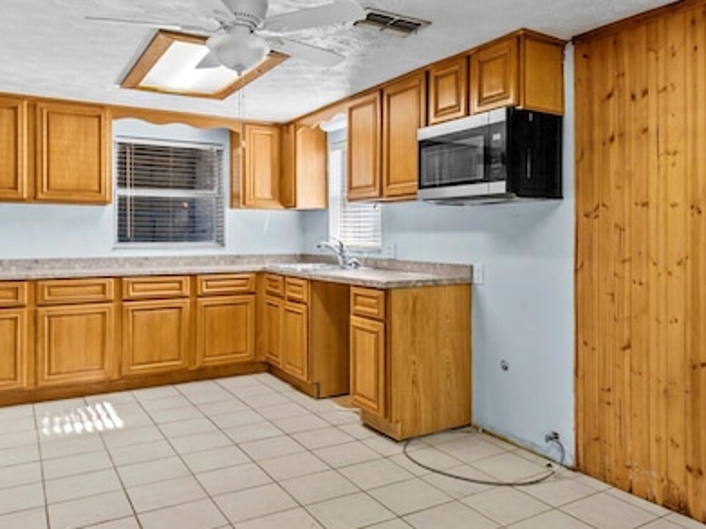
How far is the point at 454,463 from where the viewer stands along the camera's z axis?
3421 millimetres

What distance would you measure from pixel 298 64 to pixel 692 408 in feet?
9.45

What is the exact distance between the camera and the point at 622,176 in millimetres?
2951

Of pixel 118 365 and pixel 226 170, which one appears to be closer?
pixel 118 365

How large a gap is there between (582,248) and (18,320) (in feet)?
12.9

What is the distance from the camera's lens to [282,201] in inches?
237

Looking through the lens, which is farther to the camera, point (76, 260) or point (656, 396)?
point (76, 260)

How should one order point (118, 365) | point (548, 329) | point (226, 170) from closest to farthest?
point (548, 329)
point (118, 365)
point (226, 170)

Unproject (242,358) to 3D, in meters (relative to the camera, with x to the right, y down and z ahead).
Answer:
(-0.93, 0.80, 5.58)

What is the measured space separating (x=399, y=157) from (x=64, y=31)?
204cm

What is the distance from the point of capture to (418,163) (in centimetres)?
384

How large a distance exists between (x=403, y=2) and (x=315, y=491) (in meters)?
2.33

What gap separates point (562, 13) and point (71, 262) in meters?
4.36

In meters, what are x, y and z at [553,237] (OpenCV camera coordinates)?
(1.11, -0.15, 3.37)

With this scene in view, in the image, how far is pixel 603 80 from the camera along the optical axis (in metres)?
3.03

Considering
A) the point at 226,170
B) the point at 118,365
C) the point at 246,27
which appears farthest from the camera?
the point at 226,170

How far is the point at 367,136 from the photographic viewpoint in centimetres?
453

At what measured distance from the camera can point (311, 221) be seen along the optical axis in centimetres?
623

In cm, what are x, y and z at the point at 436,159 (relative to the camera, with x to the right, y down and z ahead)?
(49, -61, 361)

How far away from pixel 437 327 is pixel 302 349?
135 centimetres

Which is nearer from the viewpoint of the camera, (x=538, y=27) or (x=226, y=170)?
(x=538, y=27)

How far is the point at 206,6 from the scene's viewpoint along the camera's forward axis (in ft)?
7.68

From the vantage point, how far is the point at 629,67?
2890mm
